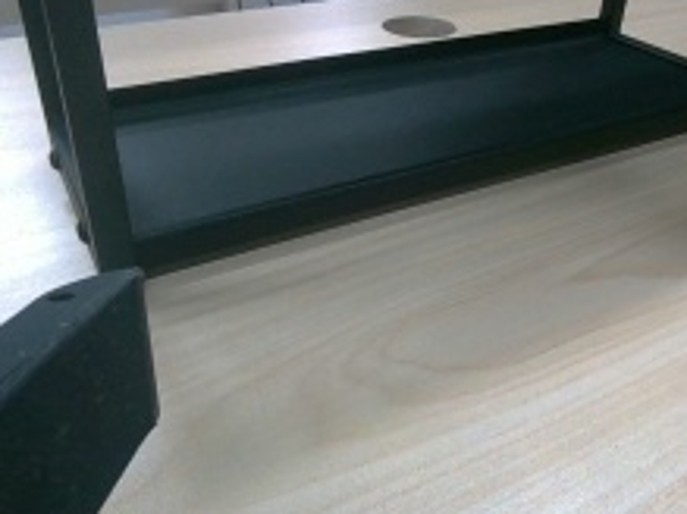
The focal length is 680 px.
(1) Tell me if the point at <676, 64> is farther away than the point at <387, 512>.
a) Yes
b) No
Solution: a
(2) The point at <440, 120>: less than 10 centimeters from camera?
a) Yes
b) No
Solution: b
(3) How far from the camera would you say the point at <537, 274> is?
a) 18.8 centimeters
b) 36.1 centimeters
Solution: a
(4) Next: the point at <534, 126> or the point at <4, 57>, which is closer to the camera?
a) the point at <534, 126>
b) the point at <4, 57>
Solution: a
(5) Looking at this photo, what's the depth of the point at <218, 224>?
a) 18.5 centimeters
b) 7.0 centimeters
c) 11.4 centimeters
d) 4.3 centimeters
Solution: a
